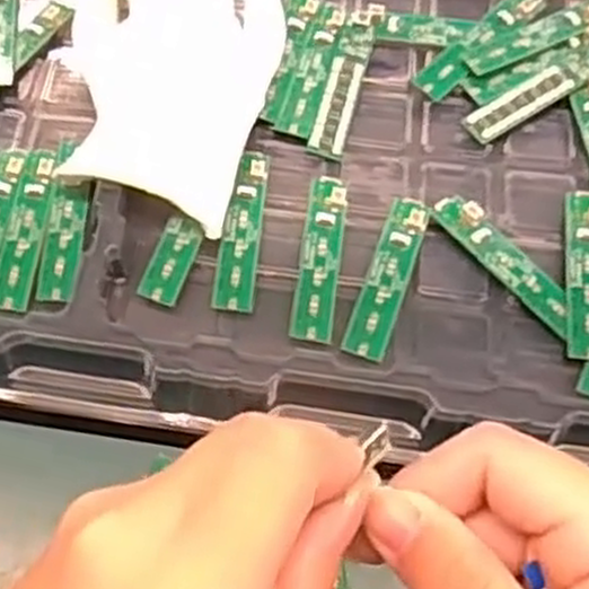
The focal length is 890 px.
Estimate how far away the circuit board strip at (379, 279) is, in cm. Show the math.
Edge pixels: (415, 200), (361, 358)
True span: about 7.4 cm
Apparent span = sqrt((415 - 361)^2 + (358 - 200)^2) = 167 px
Distance = focal length * true span / apparent span = 890 * 7.4 / 167 = 39.4 cm
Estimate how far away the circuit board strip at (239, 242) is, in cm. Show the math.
Edge pixels: (253, 151), (231, 312)
True span: about 7.4 cm
Apparent span = sqrt((253 - 231)^2 + (312 - 151)^2) = 162 px
Distance = focal length * true span / apparent span = 890 * 7.4 / 162 = 40.7 cm
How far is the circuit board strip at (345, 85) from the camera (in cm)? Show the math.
Edge pixels: (365, 10), (322, 157)
True span: about 7.6 cm
Apparent span = sqrt((365 - 322)^2 + (157 - 10)^2) = 153 px
Distance = focal length * true span / apparent span = 890 * 7.6 / 153 = 44.2 cm
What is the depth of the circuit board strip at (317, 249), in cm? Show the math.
Edge pixels: (330, 176), (309, 342)
True span: about 7.5 cm
Apparent span = sqrt((330 - 309)^2 + (342 - 176)^2) = 167 px
Distance = focal length * true span / apparent span = 890 * 7.5 / 167 = 40.0 cm
